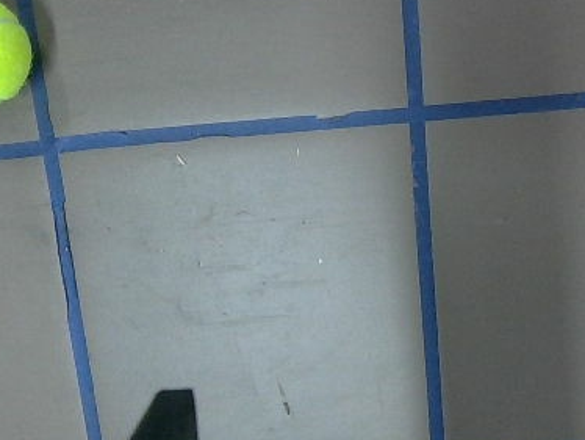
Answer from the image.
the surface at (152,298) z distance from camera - 20 in
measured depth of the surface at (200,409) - 20 in
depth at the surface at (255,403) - 20 in
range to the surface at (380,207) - 19 in
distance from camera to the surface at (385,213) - 19 in
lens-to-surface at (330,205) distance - 19 in
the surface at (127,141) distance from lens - 19 in
